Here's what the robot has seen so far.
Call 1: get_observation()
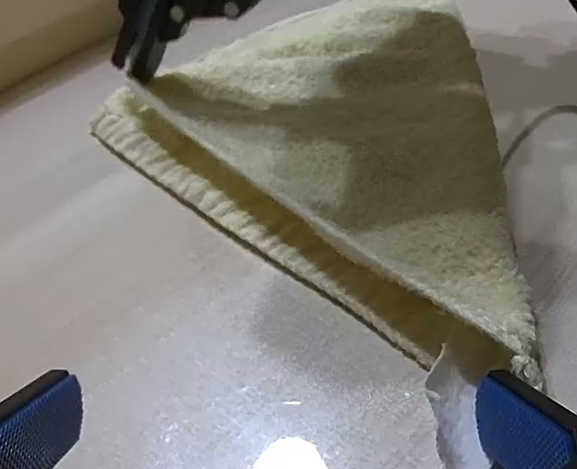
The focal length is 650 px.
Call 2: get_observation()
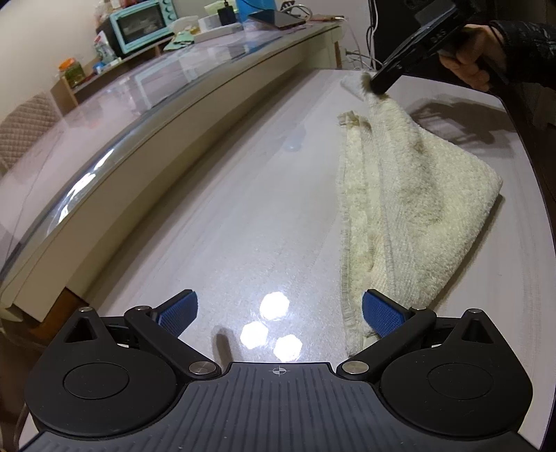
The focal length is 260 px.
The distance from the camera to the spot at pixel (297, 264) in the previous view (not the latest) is 8.4 inches.
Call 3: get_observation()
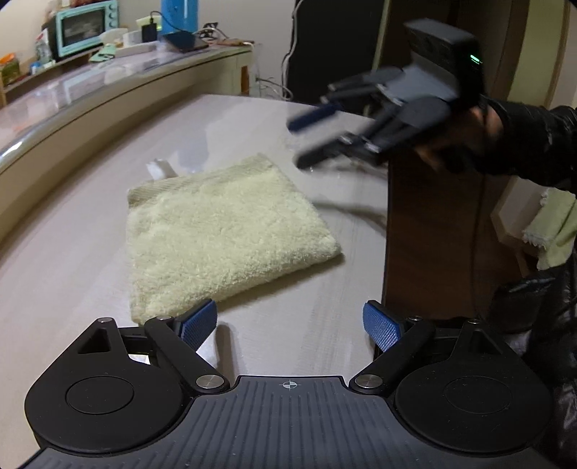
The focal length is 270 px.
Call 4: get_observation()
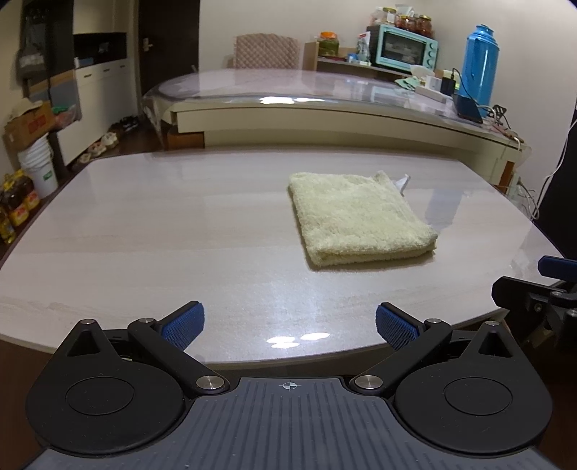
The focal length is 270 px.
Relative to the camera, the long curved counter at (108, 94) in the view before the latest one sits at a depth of 11.2 inches.
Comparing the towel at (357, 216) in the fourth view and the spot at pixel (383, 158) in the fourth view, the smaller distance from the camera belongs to the towel at (357, 216) in the fourth view.
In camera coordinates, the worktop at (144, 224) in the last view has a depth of 10.5 inches.
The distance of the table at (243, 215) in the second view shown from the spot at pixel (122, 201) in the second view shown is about 5.0 inches.
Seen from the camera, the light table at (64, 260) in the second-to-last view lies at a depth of 7.1 inches.
